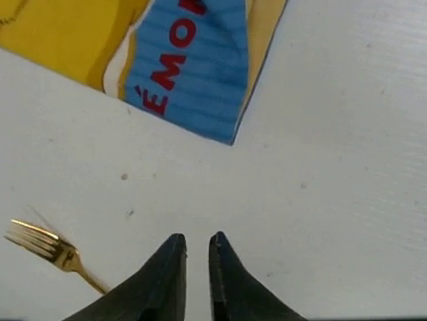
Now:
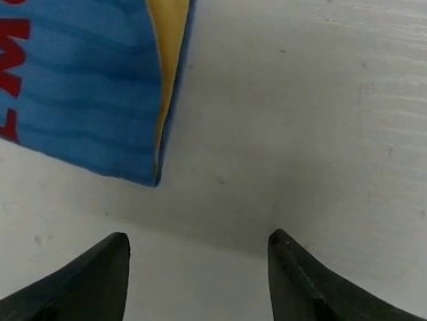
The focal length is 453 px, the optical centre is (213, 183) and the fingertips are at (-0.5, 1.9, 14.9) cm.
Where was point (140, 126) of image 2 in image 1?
[231, 108]
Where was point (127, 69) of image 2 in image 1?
[232, 79]
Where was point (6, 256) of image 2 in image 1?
[131, 186]
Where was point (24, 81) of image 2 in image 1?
[176, 83]
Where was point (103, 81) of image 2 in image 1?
[218, 84]
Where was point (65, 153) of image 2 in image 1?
[187, 121]
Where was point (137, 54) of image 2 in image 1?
[239, 71]
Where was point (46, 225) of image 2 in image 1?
[161, 167]
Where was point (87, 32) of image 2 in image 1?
[216, 61]
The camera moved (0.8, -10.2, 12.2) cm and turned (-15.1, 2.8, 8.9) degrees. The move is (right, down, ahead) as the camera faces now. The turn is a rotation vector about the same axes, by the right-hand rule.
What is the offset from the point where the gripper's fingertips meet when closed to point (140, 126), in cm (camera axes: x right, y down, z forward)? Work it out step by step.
Match in image 1: (231, 108)
Lens distortion: small
Without the rotation = (231, 108) rotated by (15.1, -2.8, -8.9) degrees = (187, -23)
Shift in y = -23 − 126 = -149 px
Pixels from centre = -23 − 183 = -206 px
Depth = (focal length × move down − pixels from centre × move ahead) / shift = (453 × (-10.2) − (-206) × 12.2) / (-149) = (-4620.6 − (-2513.2)) / (-149) = -2107.4 / (-149) = 14.1 cm
Right of the camera = (x − centre x) × depth / focal length = (140 − 213) × 14.1 / 453 = -2.3 cm
Down from the camera = (y − centre y) × depth / focal length = (126 − 183) × 14.1 / 453 = -1.8 cm
Offset = (right, down, depth) − fingertips = (-2.3, -1.8, 14.1) − (-0.5, 1.9, 14.9) = (-1.8, -3.7, -0.8) cm
Between the fingers? no
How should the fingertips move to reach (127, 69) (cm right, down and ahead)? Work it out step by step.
Match in image 1: (232, 79)
Lens distortion: small
Without the rotation = (232, 79) rotated by (15.1, -2.8, -8.9) degrees = (183, -58)
Shift in y = -58 − 69 = -127 px
Pixels from centre = -58 − 183 = -241 px
Depth = (focal length × move down − pixels from centre × move ahead) / shift = (453 × (-10.2) − (-241) × 12.2) / (-127) = (-4620.6 − (-2940.2)) / (-127) = -1680.4 / (-127) = 13.2 cm
Right of the camera = (x − centre x) × depth / focal length = (127 − 213) × 13.2 / 453 = -2.5 cm
Down from the camera = (y − centre y) × depth / focal length = (69 − 183) × 13.2 / 453 = -3.3 cm
Offset = (right, down, depth) − fingertips = (-2.5, -3.3, 13.2) − (-0.5, 1.9, 14.9) = (-2.0, -5.2, -1.7) cm
Between the fingers? no
